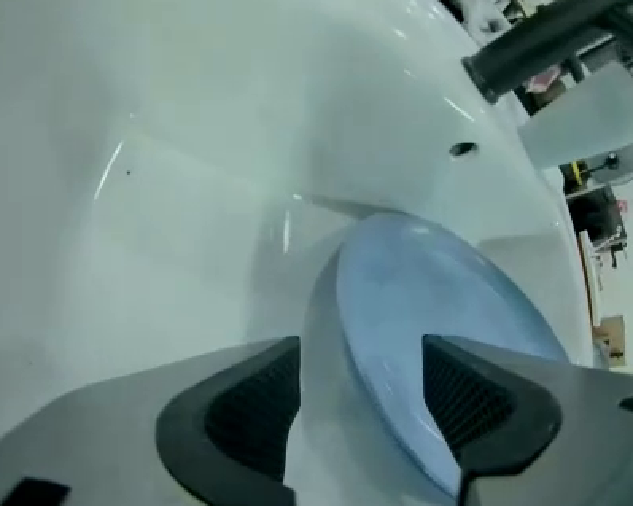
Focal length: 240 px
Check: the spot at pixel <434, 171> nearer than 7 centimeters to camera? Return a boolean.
false
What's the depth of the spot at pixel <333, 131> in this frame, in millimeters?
about 133 millimeters
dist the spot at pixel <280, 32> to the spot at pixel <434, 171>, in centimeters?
about 14 centimeters
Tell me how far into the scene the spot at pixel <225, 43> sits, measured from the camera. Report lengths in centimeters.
about 8 centimeters
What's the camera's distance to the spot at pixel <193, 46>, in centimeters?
about 8 centimeters
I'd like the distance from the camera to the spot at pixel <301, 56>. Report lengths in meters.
about 0.09 meters
